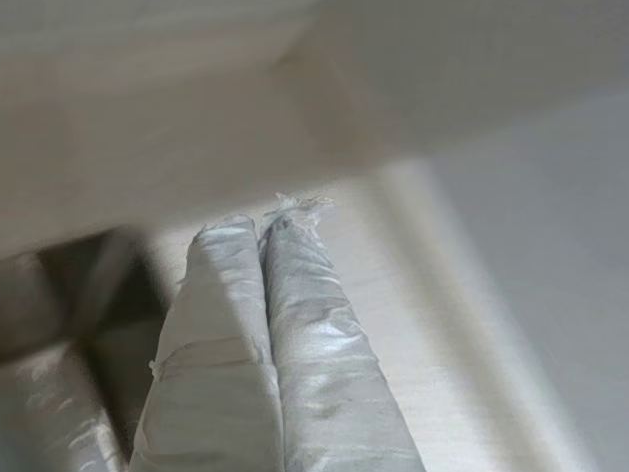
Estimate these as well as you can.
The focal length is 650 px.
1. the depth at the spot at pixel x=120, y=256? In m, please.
Measured from the camera, the spot at pixel x=120, y=256 is 0.403m away.
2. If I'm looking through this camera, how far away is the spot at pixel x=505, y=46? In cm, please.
From the viewpoint of this photo, the spot at pixel x=505, y=46 is 42.3cm away.
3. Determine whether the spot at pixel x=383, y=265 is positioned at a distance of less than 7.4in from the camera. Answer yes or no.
no
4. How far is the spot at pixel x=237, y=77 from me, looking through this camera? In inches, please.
Looking through the camera, the spot at pixel x=237, y=77 is about 18.5in away.
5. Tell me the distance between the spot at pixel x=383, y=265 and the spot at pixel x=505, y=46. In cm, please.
The direct distance between the spot at pixel x=383, y=265 and the spot at pixel x=505, y=46 works out to 15.6cm.
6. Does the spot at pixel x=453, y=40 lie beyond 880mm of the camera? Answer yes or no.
no
